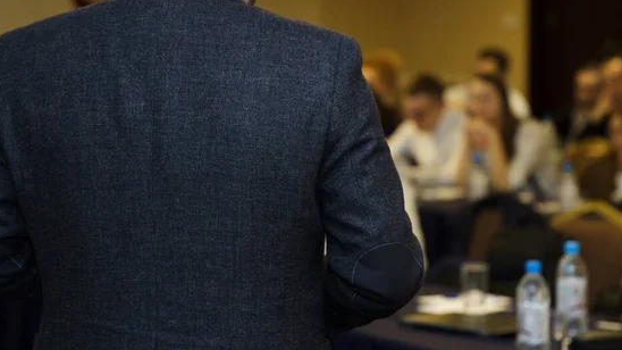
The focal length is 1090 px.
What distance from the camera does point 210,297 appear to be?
1.58 meters

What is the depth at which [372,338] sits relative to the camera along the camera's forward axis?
114 inches

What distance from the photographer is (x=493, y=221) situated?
4.86m

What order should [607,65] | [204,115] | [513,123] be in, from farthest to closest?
[607,65] → [513,123] → [204,115]

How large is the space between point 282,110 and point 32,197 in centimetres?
41

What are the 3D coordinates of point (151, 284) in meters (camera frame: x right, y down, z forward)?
(-0.23, 0.16, 1.58)

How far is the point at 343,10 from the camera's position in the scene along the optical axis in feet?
38.2

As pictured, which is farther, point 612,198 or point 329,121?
point 612,198

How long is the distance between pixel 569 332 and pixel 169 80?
181 cm

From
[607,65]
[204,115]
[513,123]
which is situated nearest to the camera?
[204,115]

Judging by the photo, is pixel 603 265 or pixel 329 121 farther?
pixel 603 265

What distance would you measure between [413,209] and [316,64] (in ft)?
9.40

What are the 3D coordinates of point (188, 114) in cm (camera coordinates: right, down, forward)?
(-17, -9, 156)

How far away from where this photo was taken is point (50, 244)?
1.66m

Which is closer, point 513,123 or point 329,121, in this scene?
point 329,121

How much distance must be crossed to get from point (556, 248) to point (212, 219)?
255 cm

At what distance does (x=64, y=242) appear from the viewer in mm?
1636

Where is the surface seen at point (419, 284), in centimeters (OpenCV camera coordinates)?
(17, 17, 168)

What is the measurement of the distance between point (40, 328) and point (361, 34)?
10762mm

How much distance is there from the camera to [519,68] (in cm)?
1273

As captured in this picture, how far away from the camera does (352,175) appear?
1.58m

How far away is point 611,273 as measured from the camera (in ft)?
13.2

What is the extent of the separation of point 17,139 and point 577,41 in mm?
11615
